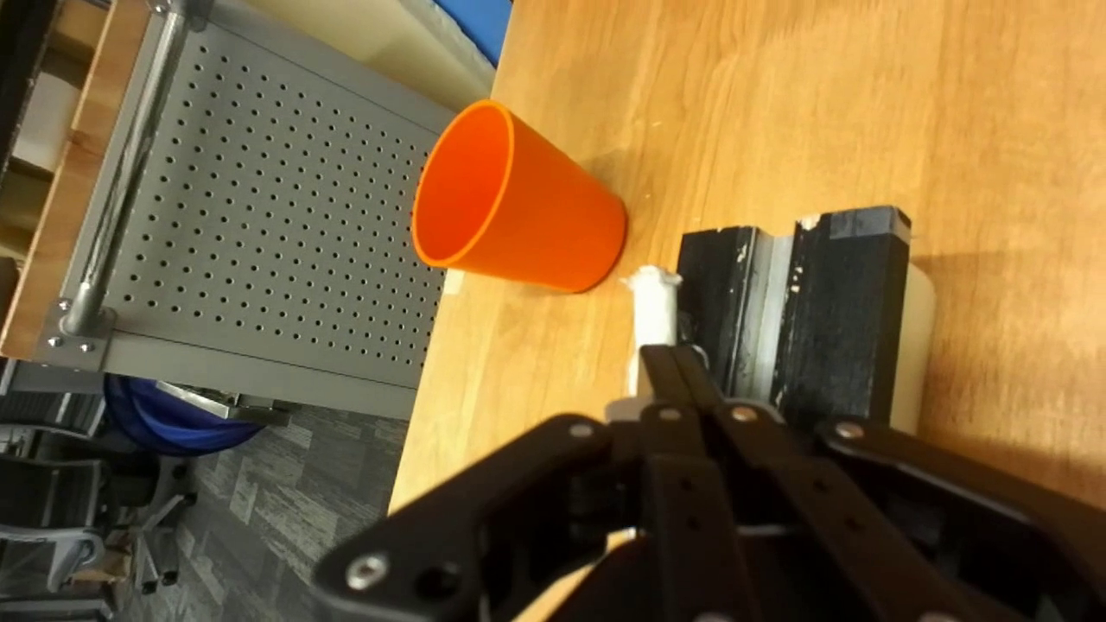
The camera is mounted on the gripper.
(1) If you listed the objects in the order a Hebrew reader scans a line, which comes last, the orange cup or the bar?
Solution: the orange cup
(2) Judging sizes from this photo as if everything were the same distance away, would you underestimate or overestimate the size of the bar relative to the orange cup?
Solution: overestimate
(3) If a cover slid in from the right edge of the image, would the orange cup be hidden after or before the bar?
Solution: after
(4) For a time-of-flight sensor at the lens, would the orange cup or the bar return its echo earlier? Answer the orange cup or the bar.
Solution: the bar
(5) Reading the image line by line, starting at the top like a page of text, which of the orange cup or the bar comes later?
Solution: the bar
